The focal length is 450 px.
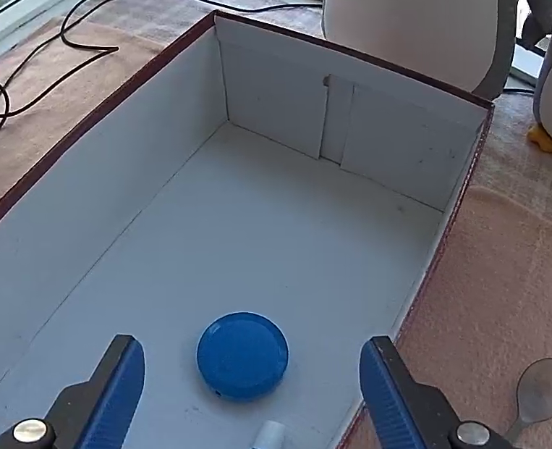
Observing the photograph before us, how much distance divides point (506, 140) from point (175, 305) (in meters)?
0.308

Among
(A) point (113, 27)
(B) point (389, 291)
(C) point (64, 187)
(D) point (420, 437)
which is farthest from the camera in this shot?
(A) point (113, 27)

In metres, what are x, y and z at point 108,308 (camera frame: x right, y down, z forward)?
(-0.105, 0.053, 0.262)

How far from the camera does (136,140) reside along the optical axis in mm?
262

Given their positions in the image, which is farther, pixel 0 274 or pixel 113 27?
pixel 113 27

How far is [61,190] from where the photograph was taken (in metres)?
0.220

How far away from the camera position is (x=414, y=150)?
27.8 cm

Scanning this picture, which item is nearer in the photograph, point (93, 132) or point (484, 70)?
point (93, 132)

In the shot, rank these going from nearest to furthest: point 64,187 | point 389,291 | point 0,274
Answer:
1. point 0,274
2. point 64,187
3. point 389,291

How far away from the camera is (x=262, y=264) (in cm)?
28.2

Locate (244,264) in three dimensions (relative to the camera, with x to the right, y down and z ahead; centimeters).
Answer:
(-2.0, 2.5, 28.2)

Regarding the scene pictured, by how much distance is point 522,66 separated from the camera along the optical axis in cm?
39.7

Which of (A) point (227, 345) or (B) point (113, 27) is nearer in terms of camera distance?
(A) point (227, 345)

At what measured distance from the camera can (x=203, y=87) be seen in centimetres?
30.1

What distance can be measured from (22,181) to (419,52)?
0.999 ft

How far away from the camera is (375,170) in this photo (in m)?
0.311

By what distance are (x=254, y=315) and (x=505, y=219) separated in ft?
0.653

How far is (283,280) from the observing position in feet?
0.905

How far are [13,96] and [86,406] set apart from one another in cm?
42.6

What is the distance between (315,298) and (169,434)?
118mm

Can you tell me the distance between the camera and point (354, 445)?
219 millimetres

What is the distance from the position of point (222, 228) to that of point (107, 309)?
0.093 meters

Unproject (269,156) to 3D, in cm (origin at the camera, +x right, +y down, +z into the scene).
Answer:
(-0.5, -5.1, 33.4)
